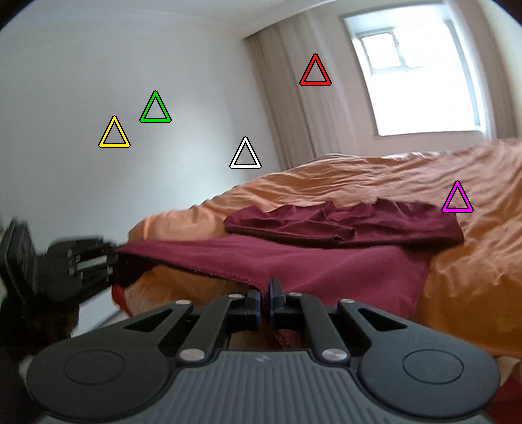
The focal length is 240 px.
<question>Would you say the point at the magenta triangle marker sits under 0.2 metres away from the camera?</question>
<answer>no</answer>
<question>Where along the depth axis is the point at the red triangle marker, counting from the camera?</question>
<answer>approximately 2.53 metres</answer>
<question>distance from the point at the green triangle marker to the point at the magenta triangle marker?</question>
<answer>approximately 2.22 metres</answer>
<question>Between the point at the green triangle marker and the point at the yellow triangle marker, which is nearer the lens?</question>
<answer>the point at the yellow triangle marker</answer>
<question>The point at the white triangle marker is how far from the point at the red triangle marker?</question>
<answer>approximately 1.41 metres</answer>
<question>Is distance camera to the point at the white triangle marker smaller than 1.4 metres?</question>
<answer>no</answer>
